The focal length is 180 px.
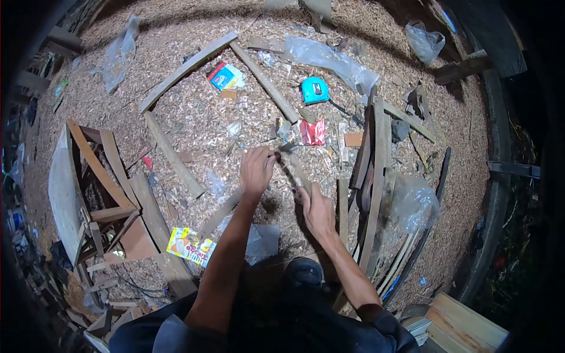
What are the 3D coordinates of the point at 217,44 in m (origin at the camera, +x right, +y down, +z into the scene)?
(-0.167, -0.362, 0.379)

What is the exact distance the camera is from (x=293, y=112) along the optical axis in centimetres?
44.8

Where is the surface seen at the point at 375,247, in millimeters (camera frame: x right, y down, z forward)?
(290, 211, 456)

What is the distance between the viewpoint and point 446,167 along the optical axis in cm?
52.4

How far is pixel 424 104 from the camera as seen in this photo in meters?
0.471

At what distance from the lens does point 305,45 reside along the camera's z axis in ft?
1.472

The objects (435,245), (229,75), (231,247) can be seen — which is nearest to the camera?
(231,247)

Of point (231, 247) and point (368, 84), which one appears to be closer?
point (231, 247)

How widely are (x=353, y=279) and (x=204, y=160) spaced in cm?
46.6

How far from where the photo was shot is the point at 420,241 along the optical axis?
55.0cm

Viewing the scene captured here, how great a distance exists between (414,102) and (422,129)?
0.107m

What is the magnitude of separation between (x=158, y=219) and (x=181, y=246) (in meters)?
0.105

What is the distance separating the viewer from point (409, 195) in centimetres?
32.8

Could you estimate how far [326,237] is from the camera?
371 millimetres

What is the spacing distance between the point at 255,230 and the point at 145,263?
1.419ft

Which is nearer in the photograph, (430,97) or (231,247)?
(231,247)

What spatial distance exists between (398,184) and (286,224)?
0.382m

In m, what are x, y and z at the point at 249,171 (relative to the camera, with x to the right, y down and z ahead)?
(-0.068, -0.012, 0.432)

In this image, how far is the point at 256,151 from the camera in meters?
0.435

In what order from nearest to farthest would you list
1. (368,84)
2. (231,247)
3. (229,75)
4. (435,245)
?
(231,247), (229,75), (368,84), (435,245)

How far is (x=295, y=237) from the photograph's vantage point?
507 millimetres

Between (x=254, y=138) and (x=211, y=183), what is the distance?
16.2 centimetres

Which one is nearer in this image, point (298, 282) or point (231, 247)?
point (231, 247)
